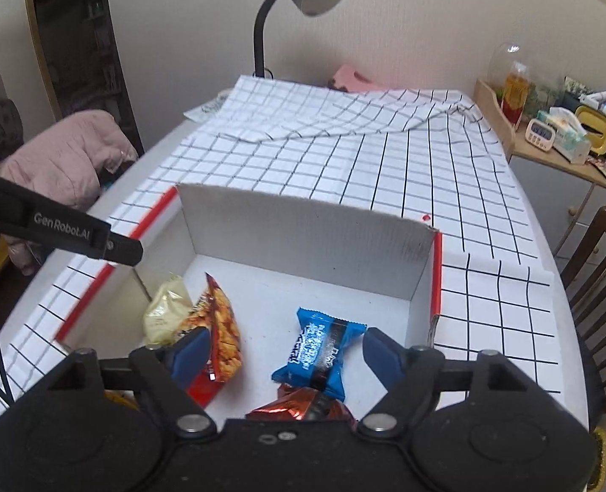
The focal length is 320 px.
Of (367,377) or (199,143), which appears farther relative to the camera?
(199,143)

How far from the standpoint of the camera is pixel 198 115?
73.6cm

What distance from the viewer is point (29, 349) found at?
27.8 centimetres

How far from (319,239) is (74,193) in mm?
818

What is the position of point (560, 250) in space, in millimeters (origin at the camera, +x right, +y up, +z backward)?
(771, -3, -710)

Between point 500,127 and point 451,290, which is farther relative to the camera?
point 500,127

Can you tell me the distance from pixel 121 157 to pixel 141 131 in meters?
0.302

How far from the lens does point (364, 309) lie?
336 mm

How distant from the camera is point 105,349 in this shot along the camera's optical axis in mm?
244

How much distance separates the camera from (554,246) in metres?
0.705

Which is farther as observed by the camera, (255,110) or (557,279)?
(255,110)

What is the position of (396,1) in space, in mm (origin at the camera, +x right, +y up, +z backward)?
(272, 695, -668)

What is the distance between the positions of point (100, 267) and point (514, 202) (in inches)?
26.92

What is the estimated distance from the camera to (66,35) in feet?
6.366

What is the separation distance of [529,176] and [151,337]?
805mm

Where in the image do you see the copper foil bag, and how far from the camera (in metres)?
[299,409], 0.196 metres

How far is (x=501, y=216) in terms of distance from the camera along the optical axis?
448 millimetres

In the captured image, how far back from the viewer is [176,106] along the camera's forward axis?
3.414 feet
